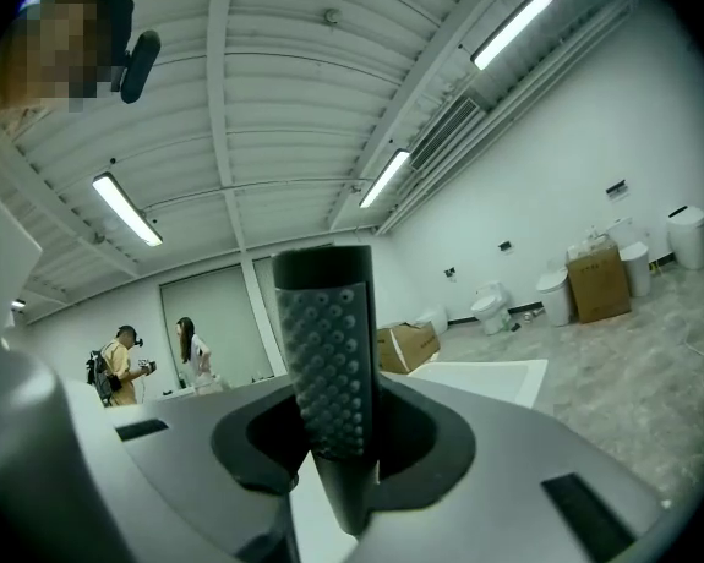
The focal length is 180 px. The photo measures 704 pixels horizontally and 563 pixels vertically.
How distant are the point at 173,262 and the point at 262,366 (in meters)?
2.307

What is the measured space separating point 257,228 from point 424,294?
360.2 centimetres

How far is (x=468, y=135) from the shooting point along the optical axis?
187.7 cm

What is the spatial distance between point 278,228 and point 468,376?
3.349 metres

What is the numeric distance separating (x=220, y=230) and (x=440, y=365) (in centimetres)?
322.4

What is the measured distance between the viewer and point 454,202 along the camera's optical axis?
282.6cm

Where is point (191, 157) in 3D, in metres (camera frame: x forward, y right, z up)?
(1.211, -1.534, 1.193)

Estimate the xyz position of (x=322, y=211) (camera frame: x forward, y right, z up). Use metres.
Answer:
(3.204, -0.530, 1.282)

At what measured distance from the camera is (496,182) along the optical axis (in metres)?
2.143

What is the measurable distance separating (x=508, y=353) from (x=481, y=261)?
161.7cm

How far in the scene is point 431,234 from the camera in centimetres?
343.2

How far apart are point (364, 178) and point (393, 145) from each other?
2.065 feet

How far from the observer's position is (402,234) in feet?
13.414

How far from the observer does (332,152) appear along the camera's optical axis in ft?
6.531

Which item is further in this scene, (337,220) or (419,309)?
(419,309)

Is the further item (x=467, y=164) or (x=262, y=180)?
(x=467, y=164)

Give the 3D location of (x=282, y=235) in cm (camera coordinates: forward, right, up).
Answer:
(320.9, -128.2, 84.4)

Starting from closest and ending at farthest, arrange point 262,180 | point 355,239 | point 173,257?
point 262,180 < point 173,257 < point 355,239

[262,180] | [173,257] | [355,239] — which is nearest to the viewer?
[262,180]

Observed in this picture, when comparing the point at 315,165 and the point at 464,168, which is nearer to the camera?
the point at 315,165

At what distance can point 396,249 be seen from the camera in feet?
14.396

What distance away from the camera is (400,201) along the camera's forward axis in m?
3.442

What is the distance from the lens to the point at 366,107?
150.1 centimetres
